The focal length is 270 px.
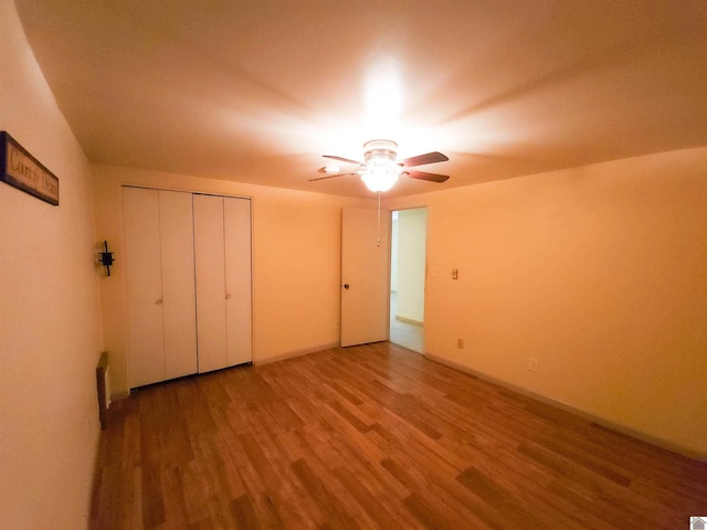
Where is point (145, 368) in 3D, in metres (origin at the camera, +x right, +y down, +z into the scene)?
(-2.12, 1.05, 2.77)

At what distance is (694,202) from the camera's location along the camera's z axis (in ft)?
6.28

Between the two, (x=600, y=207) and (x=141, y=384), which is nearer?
(x=600, y=207)

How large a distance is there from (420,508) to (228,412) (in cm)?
173

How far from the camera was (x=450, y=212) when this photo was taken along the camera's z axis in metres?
3.39

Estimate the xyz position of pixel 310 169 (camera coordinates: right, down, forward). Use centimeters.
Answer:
(-40, -91, 258)

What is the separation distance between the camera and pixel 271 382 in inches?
117

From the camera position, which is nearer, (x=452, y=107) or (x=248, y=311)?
(x=452, y=107)

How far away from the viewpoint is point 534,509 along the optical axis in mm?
1552

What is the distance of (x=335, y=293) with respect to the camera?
4.00 meters

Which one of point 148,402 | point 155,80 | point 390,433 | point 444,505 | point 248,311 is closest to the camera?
point 155,80

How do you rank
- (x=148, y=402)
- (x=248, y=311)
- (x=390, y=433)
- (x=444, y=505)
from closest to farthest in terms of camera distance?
(x=444, y=505)
(x=390, y=433)
(x=148, y=402)
(x=248, y=311)

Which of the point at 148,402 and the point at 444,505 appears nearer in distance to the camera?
the point at 444,505

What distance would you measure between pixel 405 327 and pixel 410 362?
5.28 ft

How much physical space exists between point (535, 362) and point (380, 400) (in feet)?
5.18

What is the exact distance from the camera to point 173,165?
2.48 meters

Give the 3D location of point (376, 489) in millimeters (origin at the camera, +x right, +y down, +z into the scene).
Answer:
(138, 1372, 1660)

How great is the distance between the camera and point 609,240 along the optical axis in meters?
2.26

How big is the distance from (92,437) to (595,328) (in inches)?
154

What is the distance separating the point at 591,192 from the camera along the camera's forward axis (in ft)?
7.64

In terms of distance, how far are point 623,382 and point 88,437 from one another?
389cm

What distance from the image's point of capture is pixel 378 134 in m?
1.73

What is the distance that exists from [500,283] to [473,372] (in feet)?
3.64
